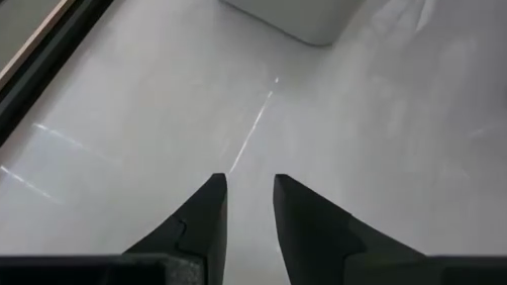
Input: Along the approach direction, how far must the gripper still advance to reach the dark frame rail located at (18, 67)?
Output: 15.1 centimeters along the approach axis.
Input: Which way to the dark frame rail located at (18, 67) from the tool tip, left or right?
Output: Left, I think.
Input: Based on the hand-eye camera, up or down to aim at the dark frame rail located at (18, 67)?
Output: The gripper should go up.
